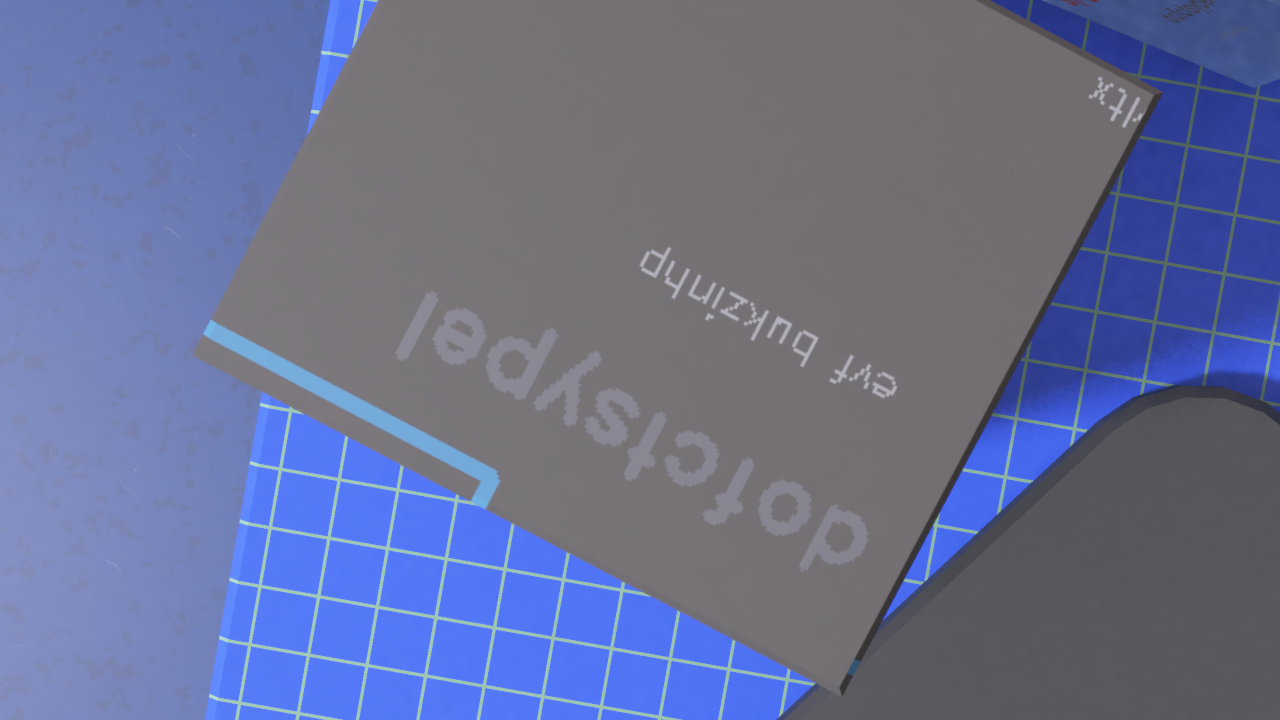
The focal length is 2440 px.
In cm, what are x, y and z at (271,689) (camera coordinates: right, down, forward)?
(-6.9, 6.2, 45.7)

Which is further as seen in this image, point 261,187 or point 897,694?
point 261,187

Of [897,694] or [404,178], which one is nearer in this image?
[404,178]

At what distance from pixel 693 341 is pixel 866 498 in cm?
2.3

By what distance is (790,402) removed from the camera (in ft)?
0.771

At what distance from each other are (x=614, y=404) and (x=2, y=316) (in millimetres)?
1200

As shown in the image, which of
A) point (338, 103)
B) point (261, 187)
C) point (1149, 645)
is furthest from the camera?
point (261, 187)

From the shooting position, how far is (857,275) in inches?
9.24

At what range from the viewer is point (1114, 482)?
447mm

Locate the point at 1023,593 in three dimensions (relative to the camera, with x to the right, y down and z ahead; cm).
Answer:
(7.0, 4.3, 44.7)

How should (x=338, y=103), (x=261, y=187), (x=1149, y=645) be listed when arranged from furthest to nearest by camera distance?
1. (x=261, y=187)
2. (x=1149, y=645)
3. (x=338, y=103)

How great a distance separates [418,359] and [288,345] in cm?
1.3

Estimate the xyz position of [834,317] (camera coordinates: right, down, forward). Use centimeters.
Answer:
(1.9, -0.4, 23.5)

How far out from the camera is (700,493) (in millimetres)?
235

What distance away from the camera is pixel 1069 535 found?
0.447 metres

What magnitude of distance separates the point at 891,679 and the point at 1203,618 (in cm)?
5.8

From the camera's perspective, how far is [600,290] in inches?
9.24

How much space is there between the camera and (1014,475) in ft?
1.498

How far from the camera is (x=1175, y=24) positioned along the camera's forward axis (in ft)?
1.395

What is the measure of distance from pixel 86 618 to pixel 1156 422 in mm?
1032

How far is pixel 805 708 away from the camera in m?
0.449

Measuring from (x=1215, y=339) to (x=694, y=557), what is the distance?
0.801ft
